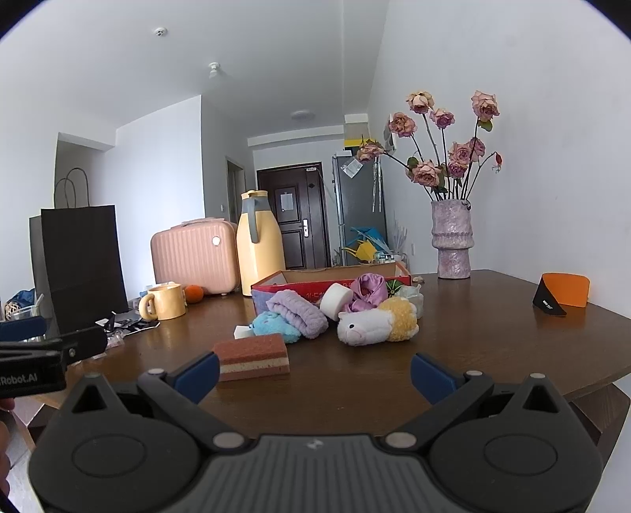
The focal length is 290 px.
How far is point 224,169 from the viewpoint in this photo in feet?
11.580

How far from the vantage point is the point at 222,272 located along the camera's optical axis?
87.5 cm

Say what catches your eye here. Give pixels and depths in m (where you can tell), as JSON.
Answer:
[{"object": "red cardboard box", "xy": [331, 276]}, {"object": "purple towel roll", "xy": [298, 312], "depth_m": 0.458}, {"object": "purple cloth", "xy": [369, 290], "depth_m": 0.519}, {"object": "white foam roll", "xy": [335, 299], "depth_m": 0.473}, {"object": "blue plush", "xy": [276, 326], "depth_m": 0.448}]

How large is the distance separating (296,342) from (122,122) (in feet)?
13.212

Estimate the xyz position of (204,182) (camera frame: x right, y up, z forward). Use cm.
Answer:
(-123.3, 113.6, 293.4)

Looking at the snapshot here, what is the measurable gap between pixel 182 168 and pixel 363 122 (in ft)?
8.106

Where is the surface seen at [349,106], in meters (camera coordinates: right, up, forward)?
(0.432, 2.379, 3.373)

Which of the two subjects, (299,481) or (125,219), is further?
(125,219)

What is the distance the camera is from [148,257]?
3.045m

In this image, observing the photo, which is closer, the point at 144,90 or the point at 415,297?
the point at 415,297

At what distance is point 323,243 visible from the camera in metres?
5.045

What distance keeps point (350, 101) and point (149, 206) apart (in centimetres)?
279.5

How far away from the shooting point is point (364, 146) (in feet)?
2.309

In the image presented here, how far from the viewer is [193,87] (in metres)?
2.449

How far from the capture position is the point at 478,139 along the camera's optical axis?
65.9 cm

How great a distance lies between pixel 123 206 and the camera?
2956 millimetres

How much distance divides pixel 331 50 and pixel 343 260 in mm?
2359

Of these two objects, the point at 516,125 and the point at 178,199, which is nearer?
the point at 516,125
